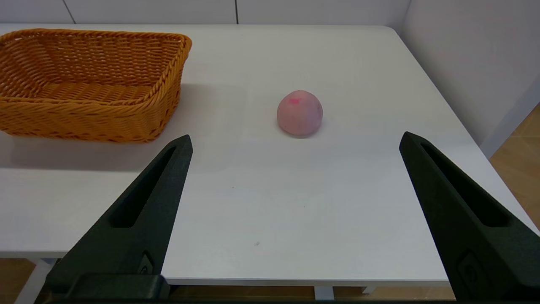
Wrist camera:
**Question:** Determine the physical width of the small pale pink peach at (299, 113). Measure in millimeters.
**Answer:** The physical width of the small pale pink peach at (299, 113) comes out to 62 millimeters.

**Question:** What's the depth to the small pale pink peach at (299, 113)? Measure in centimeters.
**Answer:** The range from the camera to the small pale pink peach at (299, 113) is 36 centimeters.

